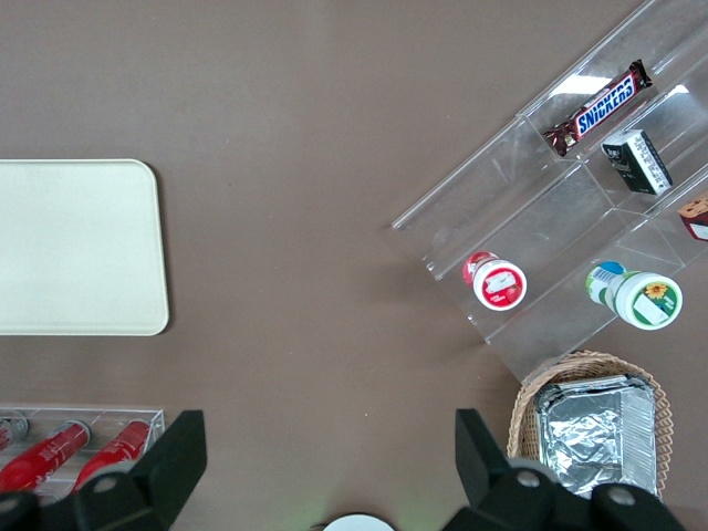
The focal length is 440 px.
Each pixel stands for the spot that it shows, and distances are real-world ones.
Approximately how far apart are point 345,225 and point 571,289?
31.1cm

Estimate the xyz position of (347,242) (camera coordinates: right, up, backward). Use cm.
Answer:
(-1.8, 2.7, -60.9)

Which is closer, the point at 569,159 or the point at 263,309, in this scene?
the point at 569,159

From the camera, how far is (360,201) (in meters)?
0.60

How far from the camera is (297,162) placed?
0.59m

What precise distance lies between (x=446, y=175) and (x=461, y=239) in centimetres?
9.0

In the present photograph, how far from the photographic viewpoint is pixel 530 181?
0.59m

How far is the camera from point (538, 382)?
55.3cm

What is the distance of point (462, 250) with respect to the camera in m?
0.60

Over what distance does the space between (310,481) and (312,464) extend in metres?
0.03

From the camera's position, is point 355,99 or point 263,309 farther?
point 263,309

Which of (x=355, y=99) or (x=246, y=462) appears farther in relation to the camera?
(x=246, y=462)

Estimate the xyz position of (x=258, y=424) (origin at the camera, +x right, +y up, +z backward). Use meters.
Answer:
(-0.156, -0.247, -0.670)

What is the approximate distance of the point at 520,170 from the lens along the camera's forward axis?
0.58 meters

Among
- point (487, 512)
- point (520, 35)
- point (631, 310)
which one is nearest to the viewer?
point (487, 512)

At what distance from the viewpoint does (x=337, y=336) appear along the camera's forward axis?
636 mm

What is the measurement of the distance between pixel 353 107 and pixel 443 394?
42.6 centimetres

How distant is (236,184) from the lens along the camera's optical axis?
1.957ft

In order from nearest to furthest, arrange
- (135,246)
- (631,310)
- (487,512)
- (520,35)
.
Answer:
(487,512) < (631,310) < (520,35) < (135,246)

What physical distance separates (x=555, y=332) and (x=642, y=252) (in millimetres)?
147

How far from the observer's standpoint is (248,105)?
575mm

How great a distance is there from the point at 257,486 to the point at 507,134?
63.8 centimetres

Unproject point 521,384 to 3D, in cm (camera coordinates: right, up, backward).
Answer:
(23.4, -17.8, -64.1)
